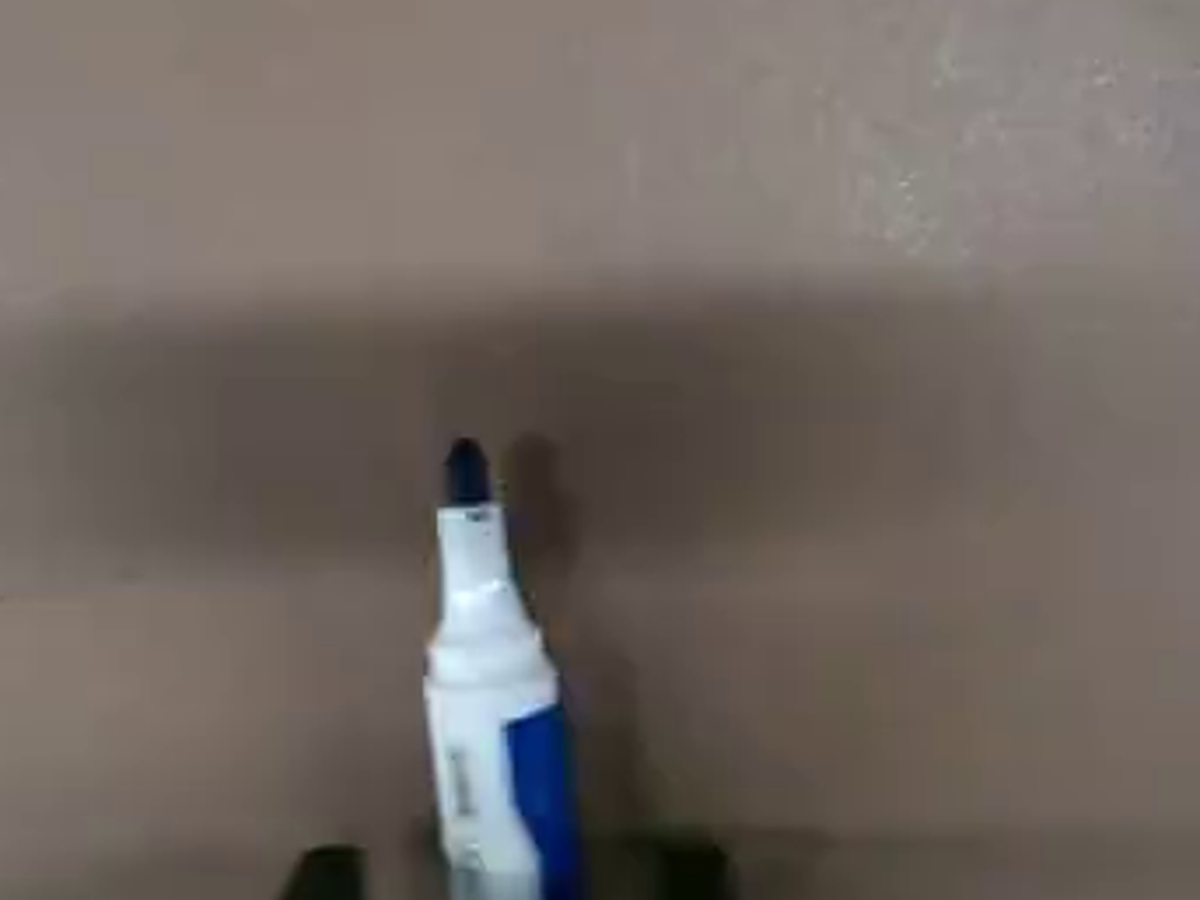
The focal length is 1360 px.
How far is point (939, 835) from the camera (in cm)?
15.5
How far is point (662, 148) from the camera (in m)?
0.15
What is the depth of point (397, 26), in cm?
15.2
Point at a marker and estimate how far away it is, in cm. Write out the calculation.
Location: (502, 723)
Edges: (444, 861), (580, 846)
Size in pixels = sqrt((580 - 444)^2 + (861 - 846)^2) = 137 px
Actual size ≈ 1.5 cm
Depth = focal length * actual size / size in pixels = 1360 * 1.5 / 137 = 14.9 cm
